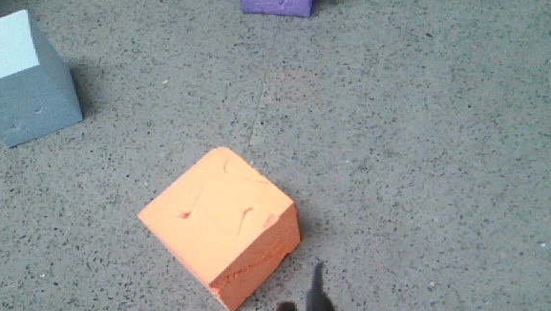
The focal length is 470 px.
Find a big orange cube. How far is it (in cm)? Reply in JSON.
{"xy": [222, 218], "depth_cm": 25.0}
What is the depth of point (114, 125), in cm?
35.9
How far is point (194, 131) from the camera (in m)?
0.352
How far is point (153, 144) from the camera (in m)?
0.349
